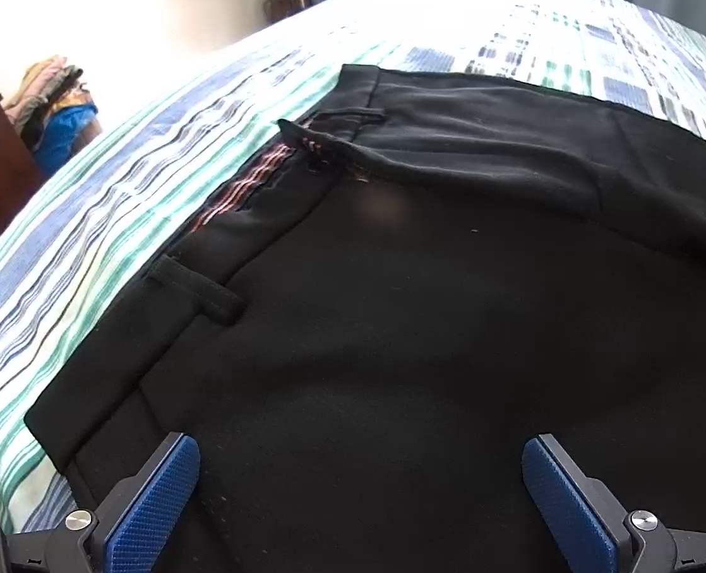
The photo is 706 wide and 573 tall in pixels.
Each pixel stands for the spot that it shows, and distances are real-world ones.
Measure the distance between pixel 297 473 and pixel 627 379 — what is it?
0.353 feet

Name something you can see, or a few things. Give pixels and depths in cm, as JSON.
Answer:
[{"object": "black pants", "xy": [394, 350], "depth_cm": 11.6}]

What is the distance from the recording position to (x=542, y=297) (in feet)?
0.40

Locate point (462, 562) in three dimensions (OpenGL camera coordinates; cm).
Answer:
(2.8, -6.9, -7.8)

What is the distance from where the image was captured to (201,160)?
0.24 m

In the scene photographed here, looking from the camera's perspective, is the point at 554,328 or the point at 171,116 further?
the point at 171,116

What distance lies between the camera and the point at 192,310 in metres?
0.13

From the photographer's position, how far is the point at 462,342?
0.12 meters

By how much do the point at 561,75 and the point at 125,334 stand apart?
1.322 feet

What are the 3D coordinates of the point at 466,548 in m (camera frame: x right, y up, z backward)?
(0.029, -0.066, -0.080)

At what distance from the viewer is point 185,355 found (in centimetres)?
12.2

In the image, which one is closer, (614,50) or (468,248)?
(468,248)

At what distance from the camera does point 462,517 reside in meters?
0.09

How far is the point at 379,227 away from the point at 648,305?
0.11 metres

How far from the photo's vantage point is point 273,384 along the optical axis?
113 millimetres

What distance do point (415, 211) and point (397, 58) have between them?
0.857 ft

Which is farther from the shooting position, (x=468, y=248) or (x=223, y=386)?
(x=468, y=248)

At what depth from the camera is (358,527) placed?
86mm
